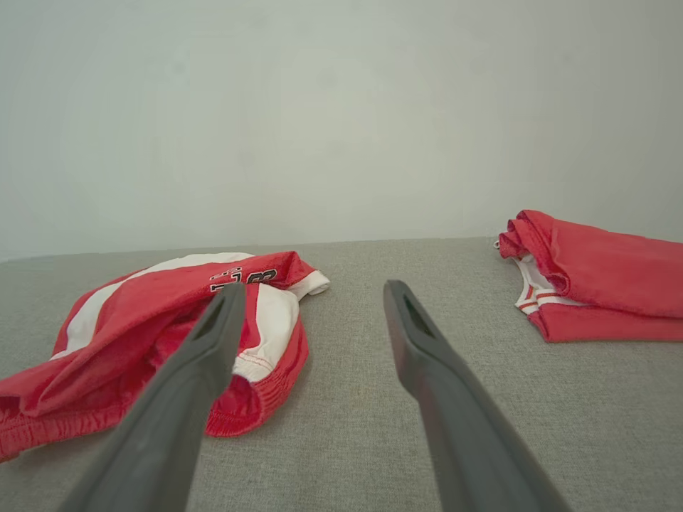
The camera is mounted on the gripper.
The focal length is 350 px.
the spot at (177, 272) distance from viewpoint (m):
0.269
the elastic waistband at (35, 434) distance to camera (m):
0.185
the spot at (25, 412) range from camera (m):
0.186
